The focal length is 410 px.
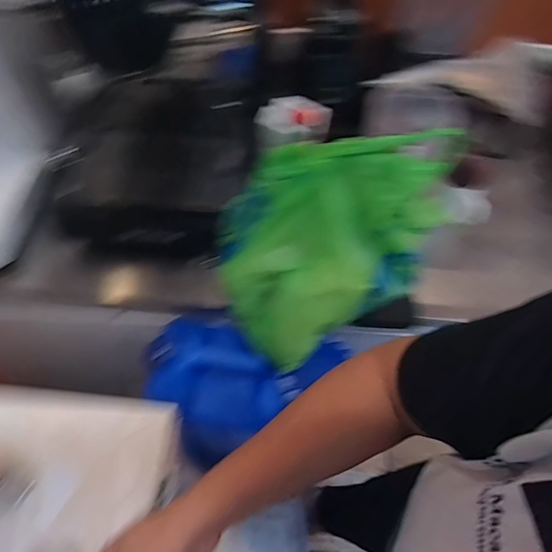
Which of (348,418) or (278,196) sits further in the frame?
(278,196)

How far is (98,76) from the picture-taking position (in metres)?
0.657

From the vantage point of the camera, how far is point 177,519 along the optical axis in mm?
318

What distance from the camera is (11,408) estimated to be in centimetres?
52.9

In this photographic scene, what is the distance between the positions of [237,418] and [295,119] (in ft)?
1.594

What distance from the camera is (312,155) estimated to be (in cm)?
47.1

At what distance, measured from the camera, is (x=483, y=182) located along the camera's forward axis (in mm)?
770

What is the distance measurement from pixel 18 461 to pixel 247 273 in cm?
36.4

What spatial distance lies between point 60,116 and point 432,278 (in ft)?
2.328

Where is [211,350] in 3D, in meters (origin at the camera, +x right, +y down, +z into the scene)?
(-0.094, 0.109, 0.601)

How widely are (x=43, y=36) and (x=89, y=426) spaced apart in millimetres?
560

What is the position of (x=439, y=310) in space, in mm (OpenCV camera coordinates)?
(276, 59, 694)

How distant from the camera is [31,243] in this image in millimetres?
699

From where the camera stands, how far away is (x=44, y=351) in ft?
2.632

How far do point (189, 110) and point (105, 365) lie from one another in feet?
1.678

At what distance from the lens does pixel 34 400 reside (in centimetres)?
54.3

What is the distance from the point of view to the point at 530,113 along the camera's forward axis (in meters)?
0.744

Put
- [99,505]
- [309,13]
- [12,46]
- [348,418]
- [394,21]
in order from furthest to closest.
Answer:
[394,21] > [309,13] > [12,46] > [99,505] > [348,418]

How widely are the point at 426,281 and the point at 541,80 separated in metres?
0.540

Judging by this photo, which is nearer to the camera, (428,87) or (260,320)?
(260,320)

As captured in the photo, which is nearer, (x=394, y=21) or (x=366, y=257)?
(x=366, y=257)

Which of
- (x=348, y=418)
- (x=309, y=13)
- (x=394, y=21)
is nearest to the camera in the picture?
(x=348, y=418)

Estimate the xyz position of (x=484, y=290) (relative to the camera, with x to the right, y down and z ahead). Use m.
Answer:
(0.383, 0.027, 0.756)
